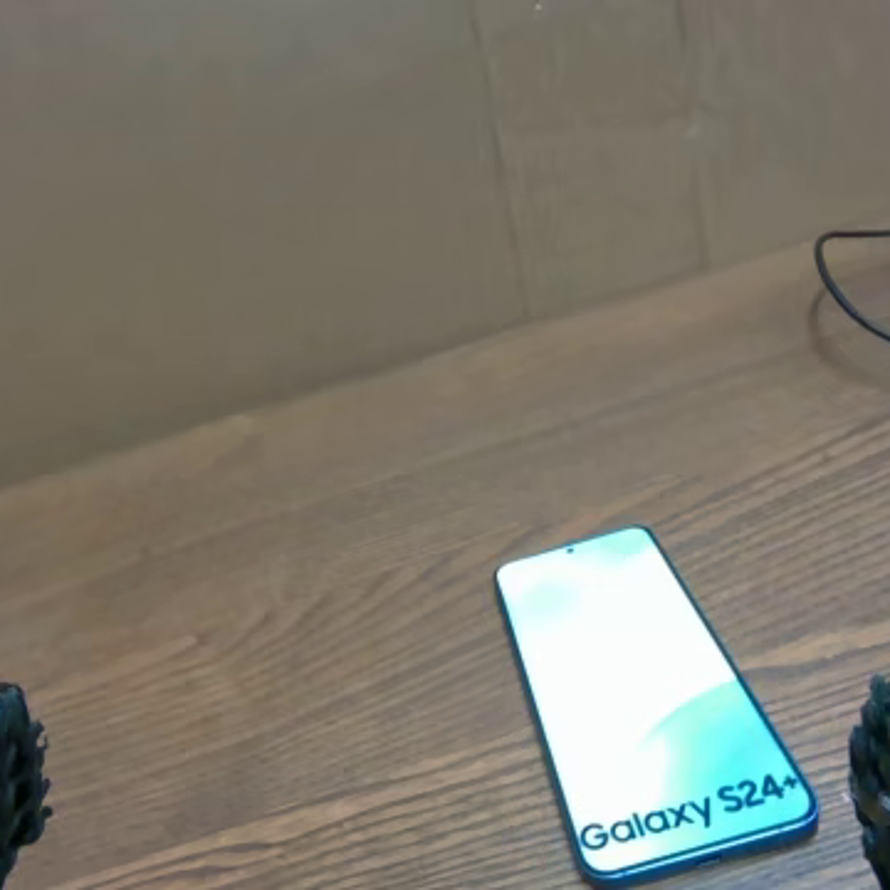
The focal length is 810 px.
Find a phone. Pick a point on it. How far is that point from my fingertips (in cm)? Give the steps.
Where the fingertips would meet: pixel (417, 731), depth ≈ 9.5 cm
Phone: pixel (683, 789), depth ≈ 25.5 cm
Forward = object depth - fingertip depth = 25.5 - 9.5 = 16.0 cm
Right of the fingertips ≈ 8.3 cm
Down from the fingertips ≈ 7.6 cm
Distance = √(forward² + right² + down²) = √(16.0² + 8.3² + 7.6²) = 19.6 cm
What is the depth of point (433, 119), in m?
0.561
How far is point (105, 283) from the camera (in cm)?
58.3
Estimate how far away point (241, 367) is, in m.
0.624
